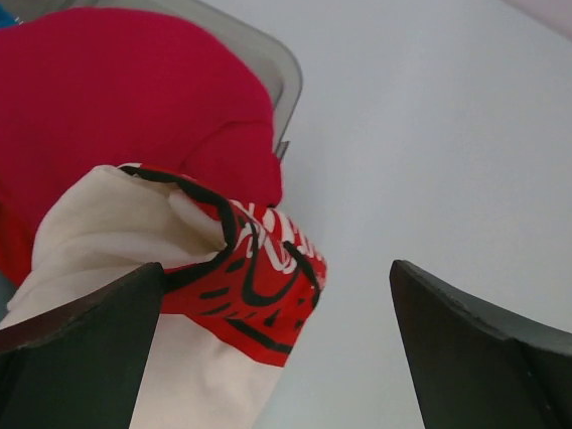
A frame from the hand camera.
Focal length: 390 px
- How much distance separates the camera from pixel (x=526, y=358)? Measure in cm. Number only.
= 7
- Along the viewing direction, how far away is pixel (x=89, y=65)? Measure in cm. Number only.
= 24
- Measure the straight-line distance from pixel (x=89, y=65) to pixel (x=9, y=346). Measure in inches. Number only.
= 9
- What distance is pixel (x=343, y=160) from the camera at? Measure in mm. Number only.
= 419
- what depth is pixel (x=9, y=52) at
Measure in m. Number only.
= 0.23
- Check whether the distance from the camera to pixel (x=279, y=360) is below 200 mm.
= No
